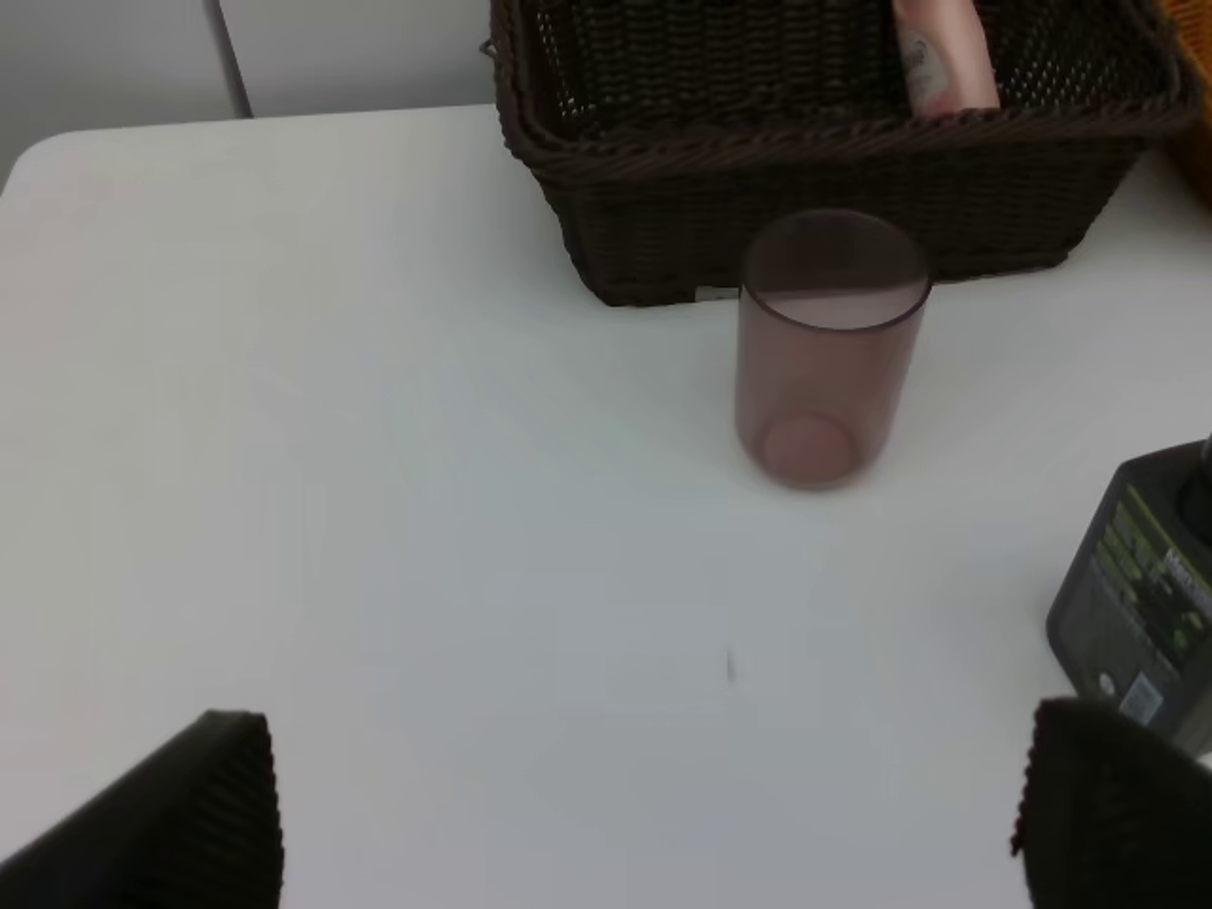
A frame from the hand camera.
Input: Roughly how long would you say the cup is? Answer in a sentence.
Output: From one end to the other, the cup is roughly 115mm.
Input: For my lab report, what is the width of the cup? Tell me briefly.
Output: The cup measures 64mm across.
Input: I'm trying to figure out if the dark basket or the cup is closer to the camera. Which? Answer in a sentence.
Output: Looking at the dark basket and the cup, the camera sits closer to the cup.
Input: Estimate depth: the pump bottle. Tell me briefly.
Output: The depth at the pump bottle is 364mm.
